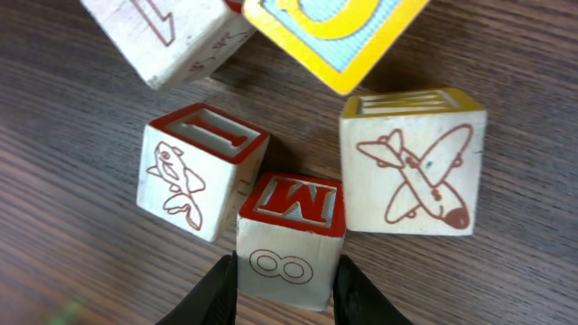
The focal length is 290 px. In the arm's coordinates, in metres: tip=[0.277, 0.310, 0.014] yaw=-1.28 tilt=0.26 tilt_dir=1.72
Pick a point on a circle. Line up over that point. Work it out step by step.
Circle: at (295, 270)
Where the gripper would land: (285, 269)
Offset right in the image ≈ 0.005 m
Offset up in the image ≈ 0.007 m
Image right, in the arm's axes = (cos(yaw), sin(yaw)) = (cos(-1.28), sin(-1.28)) = (0.287, -0.958)
Image up, in the arm's axes = (-sin(yaw), cos(yaw)) = (0.958, 0.287)
Move = offset right * image right + offset up * image up = 0.005 * (0.287, -0.958) + 0.007 * (0.958, 0.287) = (0.008, -0.003) m
Target = tip + move = (0.277, 0.310) + (0.008, -0.003) = (0.285, 0.307) m
Distance to move = sqrt(0.008^2 + (-0.003)^2) = 0.009 m
Lined up to begin with (within 0.02 m)? 0.009 < 0.02, so yes
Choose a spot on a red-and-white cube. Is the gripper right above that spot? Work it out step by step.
Red-and-white cube: at (292, 219)
Where the gripper would land: (285, 269)
Offset right in the image ≈ 0.002 m
Offset up in the image ≈ 0.021 m
Image right, in the arm's axes = (cos(yaw), sin(yaw)) = (cos(-1.28), sin(-1.28)) = (0.287, -0.958)
Image up, in the arm's axes = (-sin(yaw), cos(yaw)) = (0.958, 0.287)
Move = offset right * image right + offset up * image up = 0.002 * (0.287, -0.958) + 0.021 * (0.958, 0.287) = (0.021, 0.004) m
Target = tip + move = (0.277, 0.310) + (0.021, 0.004) = (0.298, 0.314) m
Distance to move = sqrt(0.021^2 + 0.004^2) = 0.021 m
Lined up (within 0.02 m)? 0.021 >= 0.02, so no
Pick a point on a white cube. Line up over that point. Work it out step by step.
White cube: at (412, 132)
Where the gripper would land: (285, 269)
Offset right in the image ≈ 0.030 m
Offset up in the image ≈ 0.051 m
Image right, in the arm's axes = (cos(yaw), sin(yaw)) = (cos(-1.28), sin(-1.28)) = (0.287, -0.958)
Image up, in the arm's axes = (-sin(yaw), cos(yaw)) = (0.958, 0.287)
Move = offset right * image right + offset up * image up = 0.030 * (0.287, -0.958) + 0.051 * (0.958, 0.287) = (0.057, -0.014) m
Target = tip + move = (0.277, 0.310) + (0.057, -0.014) = (0.334, 0.296) m
Distance to move = sqrt(0.057^2 + (-0.014)^2) = 0.059 m
Lined up to begin with (within 0.02 m)? 0.059 >= 0.02, so no
